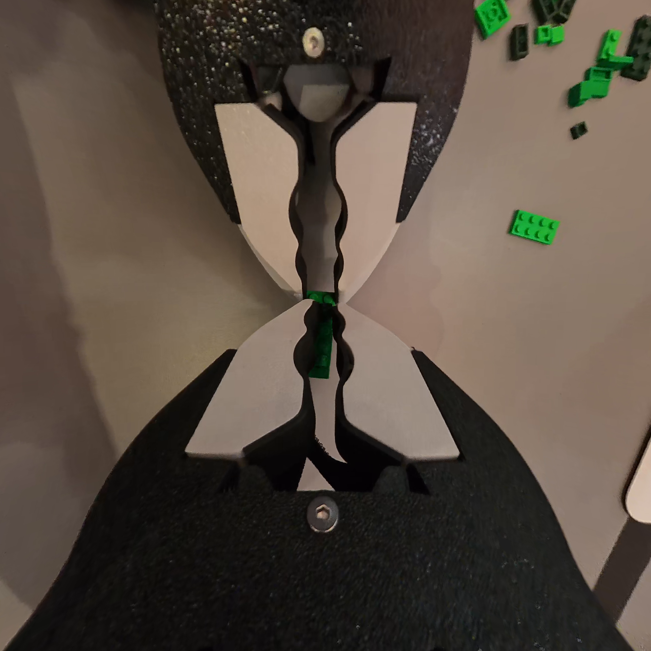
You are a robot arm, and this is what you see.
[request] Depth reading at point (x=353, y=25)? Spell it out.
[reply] Seventy-five millimetres.
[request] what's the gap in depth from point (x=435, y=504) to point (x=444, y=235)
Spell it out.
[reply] One hundred thirty-seven millimetres.
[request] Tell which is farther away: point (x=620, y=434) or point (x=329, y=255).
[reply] Point (x=620, y=434).
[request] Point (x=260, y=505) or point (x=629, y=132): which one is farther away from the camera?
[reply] Point (x=629, y=132).
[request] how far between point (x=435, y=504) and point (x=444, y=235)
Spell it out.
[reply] One hundred seventy-eight millimetres.
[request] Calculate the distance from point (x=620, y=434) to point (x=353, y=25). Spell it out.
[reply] Three hundred forty-one millimetres.
